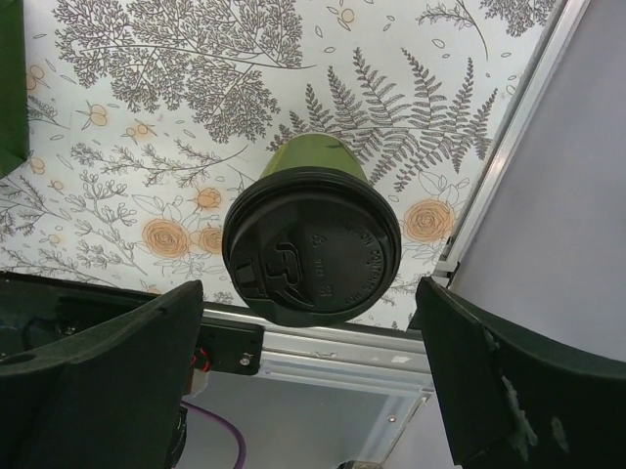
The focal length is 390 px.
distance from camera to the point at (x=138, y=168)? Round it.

The point at (x=138, y=168) lies at roughly 29 cm from the camera.

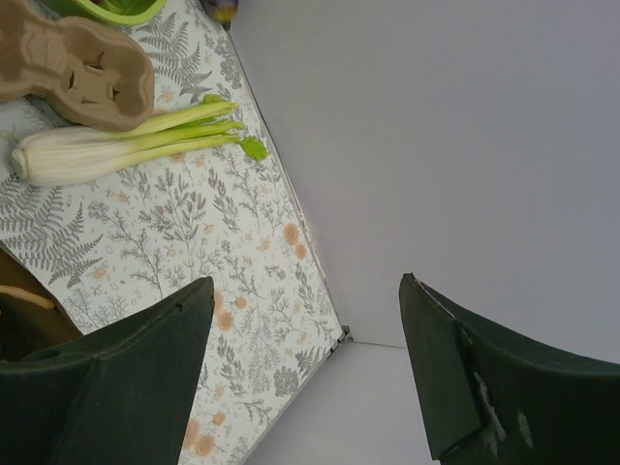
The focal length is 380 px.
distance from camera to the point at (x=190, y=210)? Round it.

The point at (x=190, y=210) lies at roughly 54 cm from the camera.

